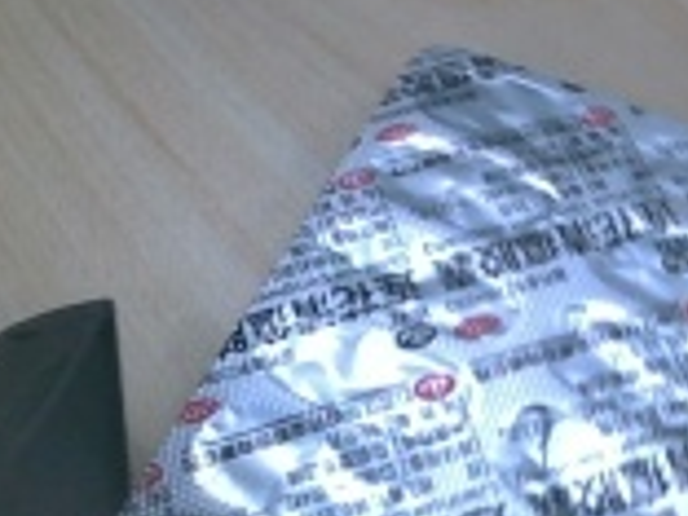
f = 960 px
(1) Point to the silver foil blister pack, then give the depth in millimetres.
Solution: 482,434, 96mm
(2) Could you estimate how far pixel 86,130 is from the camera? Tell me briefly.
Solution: Maybe 134mm.
